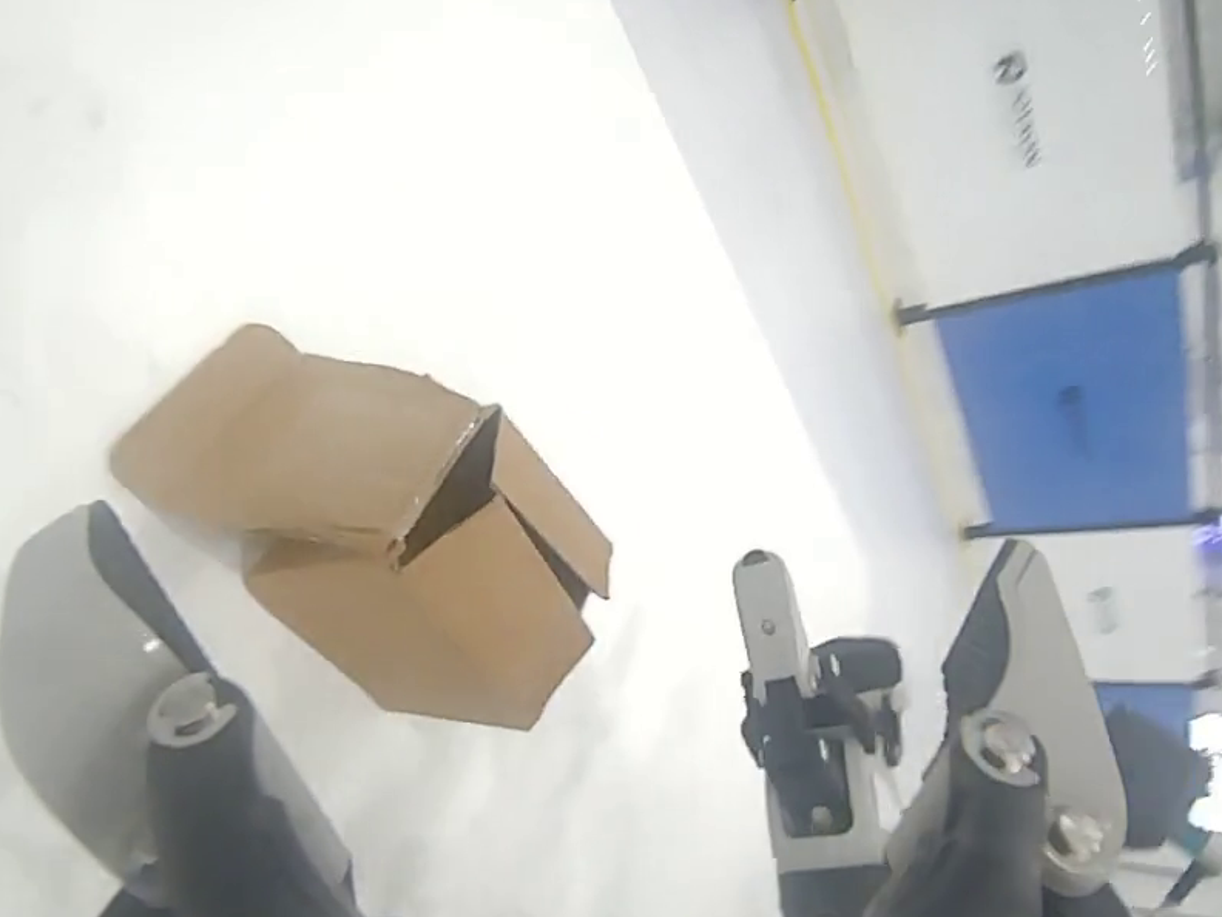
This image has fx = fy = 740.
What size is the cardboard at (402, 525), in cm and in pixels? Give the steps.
Actual span ≈ 16.4 cm
Endpoints: (204, 358), (571, 667)
Span in pixels = √((571 − 204)² + (667 − 358)²) = 480 px
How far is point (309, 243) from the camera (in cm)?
28.1
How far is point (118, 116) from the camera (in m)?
0.23
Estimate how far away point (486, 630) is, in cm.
23.7
